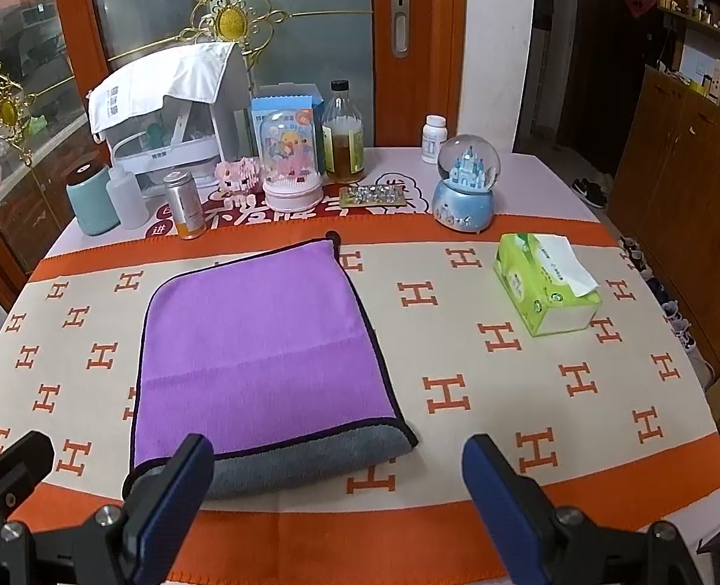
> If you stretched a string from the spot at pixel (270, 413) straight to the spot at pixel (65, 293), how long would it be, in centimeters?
46.1 cm
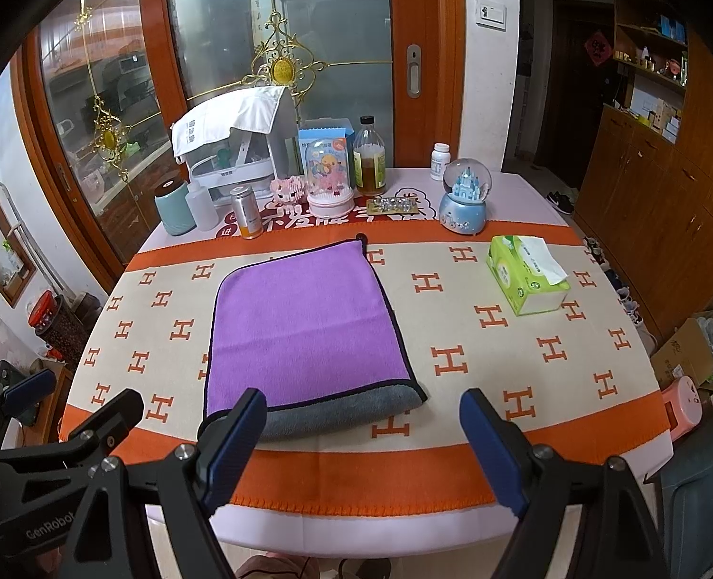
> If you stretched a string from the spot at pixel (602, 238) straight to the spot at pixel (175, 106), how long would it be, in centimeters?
259.3 cm
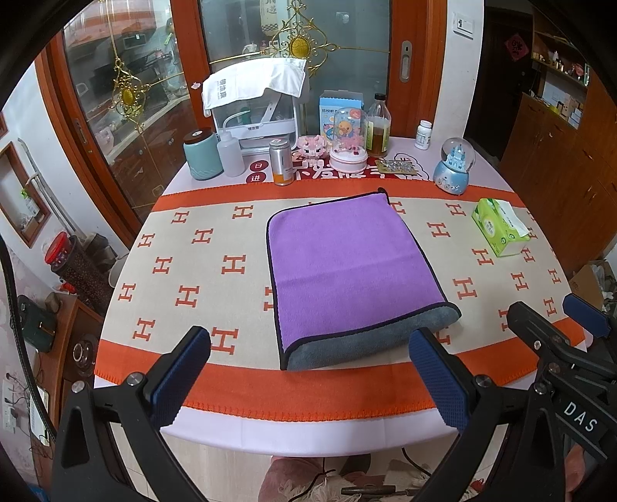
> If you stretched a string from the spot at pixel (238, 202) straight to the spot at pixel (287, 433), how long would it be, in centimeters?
49.1 cm
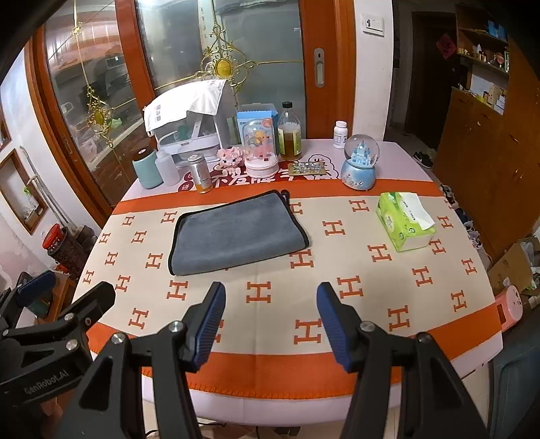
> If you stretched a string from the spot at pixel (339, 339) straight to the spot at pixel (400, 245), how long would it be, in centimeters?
38.7 cm
